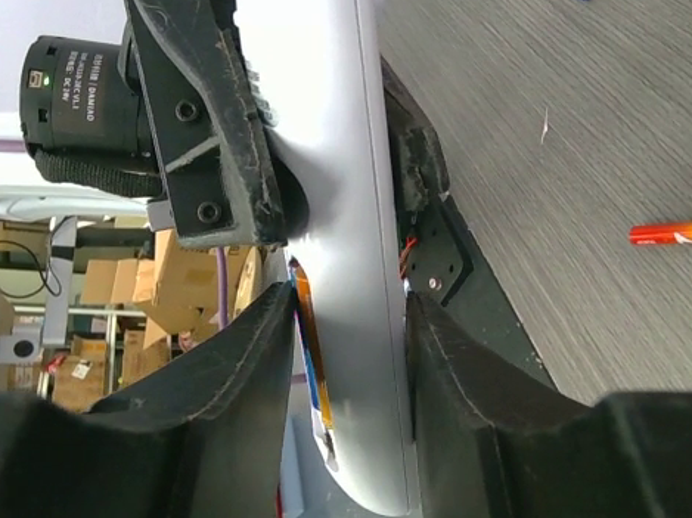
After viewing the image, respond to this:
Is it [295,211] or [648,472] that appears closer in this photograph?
[648,472]

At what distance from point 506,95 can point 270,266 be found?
1.791 ft

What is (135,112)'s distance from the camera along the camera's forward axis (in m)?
0.236

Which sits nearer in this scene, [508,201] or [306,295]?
[306,295]

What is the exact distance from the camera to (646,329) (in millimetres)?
290

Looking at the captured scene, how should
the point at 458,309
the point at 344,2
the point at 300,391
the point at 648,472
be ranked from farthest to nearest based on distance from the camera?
the point at 300,391
the point at 458,309
the point at 344,2
the point at 648,472

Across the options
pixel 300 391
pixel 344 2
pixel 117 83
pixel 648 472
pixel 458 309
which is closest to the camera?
pixel 648 472

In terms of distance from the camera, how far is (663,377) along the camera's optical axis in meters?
0.280

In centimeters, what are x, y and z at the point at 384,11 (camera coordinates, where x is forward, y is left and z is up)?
(60.4, -4.1, 26.6)

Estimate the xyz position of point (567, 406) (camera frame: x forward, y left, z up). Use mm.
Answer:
(73, -28, -19)

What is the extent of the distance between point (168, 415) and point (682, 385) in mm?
274

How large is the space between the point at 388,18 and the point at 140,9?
0.496 metres

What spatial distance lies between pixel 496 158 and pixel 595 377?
0.552 feet

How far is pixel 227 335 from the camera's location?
4.14 inches

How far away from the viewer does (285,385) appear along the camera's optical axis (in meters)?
0.117

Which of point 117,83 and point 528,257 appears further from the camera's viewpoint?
point 528,257

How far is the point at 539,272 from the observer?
364mm

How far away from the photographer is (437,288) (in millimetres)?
457

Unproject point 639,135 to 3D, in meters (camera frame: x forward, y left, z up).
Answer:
(0.300, -0.157, 0.066)

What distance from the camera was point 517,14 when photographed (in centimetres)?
40.0

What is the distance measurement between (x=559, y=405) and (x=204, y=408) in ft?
0.150

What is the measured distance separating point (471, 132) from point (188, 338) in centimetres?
341.2

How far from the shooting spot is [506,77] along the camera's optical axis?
1.331 ft
